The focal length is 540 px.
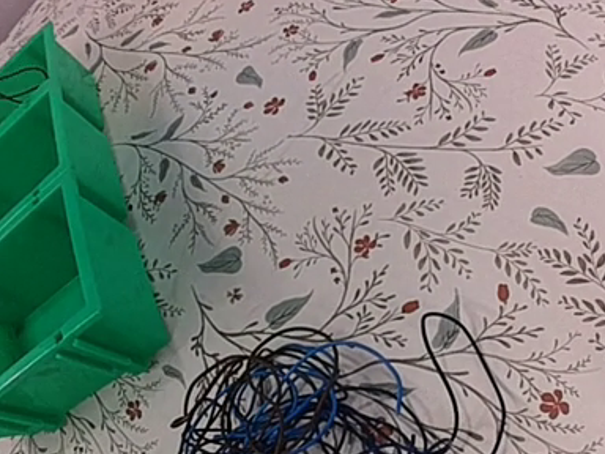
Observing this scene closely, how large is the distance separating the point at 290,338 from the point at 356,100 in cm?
16.7

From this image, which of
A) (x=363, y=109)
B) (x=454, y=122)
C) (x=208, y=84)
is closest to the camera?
(x=454, y=122)

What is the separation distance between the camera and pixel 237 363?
305 mm

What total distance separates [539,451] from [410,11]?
0.31 m

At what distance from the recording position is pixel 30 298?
0.39 meters

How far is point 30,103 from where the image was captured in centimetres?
40.7

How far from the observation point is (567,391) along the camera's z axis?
22.7cm

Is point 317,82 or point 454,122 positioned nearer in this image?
point 454,122

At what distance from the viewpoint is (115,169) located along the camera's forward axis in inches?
17.02

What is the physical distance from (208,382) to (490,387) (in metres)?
0.16

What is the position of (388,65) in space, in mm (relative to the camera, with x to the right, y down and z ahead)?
(60, -114, 364)

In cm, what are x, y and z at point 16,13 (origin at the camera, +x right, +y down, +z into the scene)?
(-48.6, -37.2, 78.4)

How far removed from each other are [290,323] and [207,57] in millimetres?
267

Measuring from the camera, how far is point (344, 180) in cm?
33.6

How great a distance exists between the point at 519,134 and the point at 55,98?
0.34 metres

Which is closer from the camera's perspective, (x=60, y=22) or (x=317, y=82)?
(x=317, y=82)

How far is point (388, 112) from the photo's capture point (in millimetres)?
346

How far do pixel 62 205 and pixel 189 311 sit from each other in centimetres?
11.6

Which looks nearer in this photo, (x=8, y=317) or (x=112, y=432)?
(x=112, y=432)

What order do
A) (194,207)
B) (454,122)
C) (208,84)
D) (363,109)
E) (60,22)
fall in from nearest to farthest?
(454,122), (363,109), (194,207), (208,84), (60,22)

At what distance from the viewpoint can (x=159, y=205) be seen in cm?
39.5

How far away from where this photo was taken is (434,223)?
0.975 feet

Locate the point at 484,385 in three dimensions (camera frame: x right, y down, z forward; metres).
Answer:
(0.090, 0.077, 0.246)
